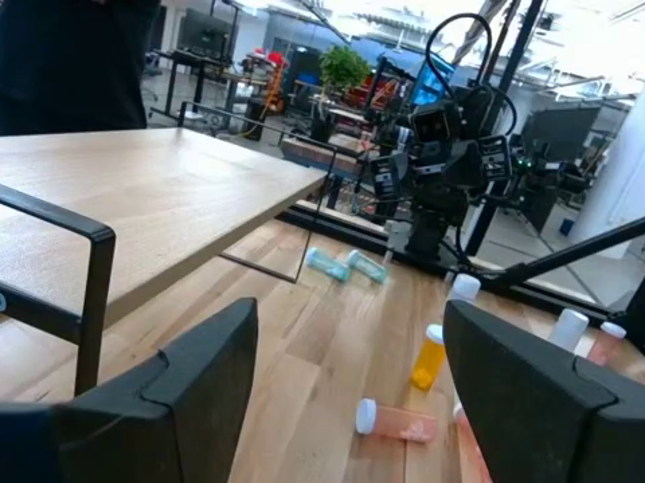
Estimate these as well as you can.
[request] Before approaching the orange medicine bottle seen at (432, 353), how far must I move horizontally and vertically to be lined up?
Options: 96 millimeters right, 183 millimeters up | 96 millimeters left, 183 millimeters down | 96 millimeters right, 183 millimeters down | 96 millimeters left, 183 millimeters up
[reply] 96 millimeters right, 183 millimeters down
[request] Say how the jaws should travel, in their own frame, to arrive at the white cap seen at (366, 411).
Options: 26 millimeters left, 185 millimeters up, 181 millimeters forward | 26 millimeters right, 185 millimeters down, 181 millimeters forward | 26 millimeters right, 185 millimeters up, 181 millimeters forward | 26 millimeters left, 185 millimeters down, 181 millimeters forward
[reply] 26 millimeters right, 185 millimeters down, 181 millimeters forward
[request] Going 600 millimeters along the direction the fingers point: short of the orange medicine bottle seen at (432, 353) still?
Options: Yes | No
[reply] No
